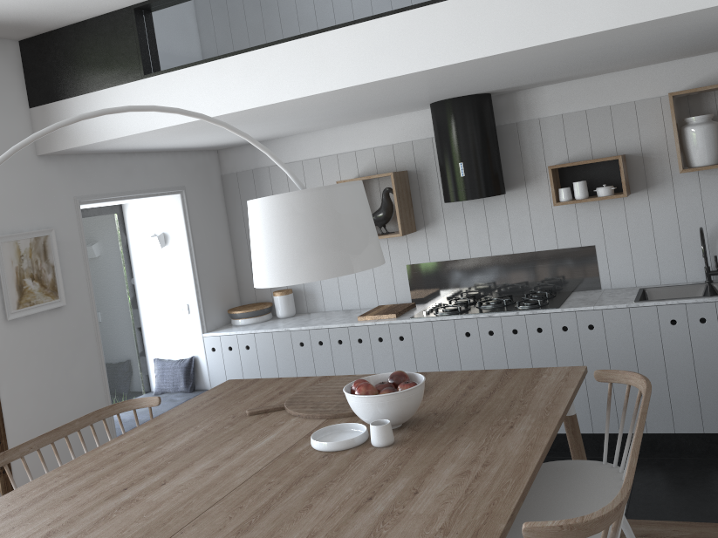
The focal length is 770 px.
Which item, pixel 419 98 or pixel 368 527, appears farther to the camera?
pixel 419 98

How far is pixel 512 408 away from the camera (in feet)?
9.77

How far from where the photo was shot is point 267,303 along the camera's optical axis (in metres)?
6.19

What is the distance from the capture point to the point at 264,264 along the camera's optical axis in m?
2.47

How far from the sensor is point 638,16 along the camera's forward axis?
3098 millimetres

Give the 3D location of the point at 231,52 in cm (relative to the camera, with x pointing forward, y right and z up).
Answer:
(388, -66, 111)

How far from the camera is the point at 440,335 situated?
5.10 meters

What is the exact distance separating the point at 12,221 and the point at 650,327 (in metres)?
3.72

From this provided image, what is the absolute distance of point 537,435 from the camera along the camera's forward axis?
2.65 meters

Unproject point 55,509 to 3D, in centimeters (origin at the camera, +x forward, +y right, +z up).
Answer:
(263, -102, -81)

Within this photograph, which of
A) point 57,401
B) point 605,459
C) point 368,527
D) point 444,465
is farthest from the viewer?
point 57,401

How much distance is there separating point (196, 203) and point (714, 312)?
3665mm

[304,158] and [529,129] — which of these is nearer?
[529,129]

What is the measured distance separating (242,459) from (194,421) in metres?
0.67

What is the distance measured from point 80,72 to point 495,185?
266 cm

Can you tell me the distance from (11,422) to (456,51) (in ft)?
10.1

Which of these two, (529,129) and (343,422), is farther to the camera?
(529,129)

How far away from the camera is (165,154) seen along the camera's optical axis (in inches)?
222

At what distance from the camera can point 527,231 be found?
17.5 feet

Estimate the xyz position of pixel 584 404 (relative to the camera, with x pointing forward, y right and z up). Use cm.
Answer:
(479, 136, -81)

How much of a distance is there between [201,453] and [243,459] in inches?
9.1

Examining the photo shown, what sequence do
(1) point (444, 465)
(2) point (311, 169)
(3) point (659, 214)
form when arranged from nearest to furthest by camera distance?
(1) point (444, 465) → (3) point (659, 214) → (2) point (311, 169)

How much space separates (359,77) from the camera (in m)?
3.62
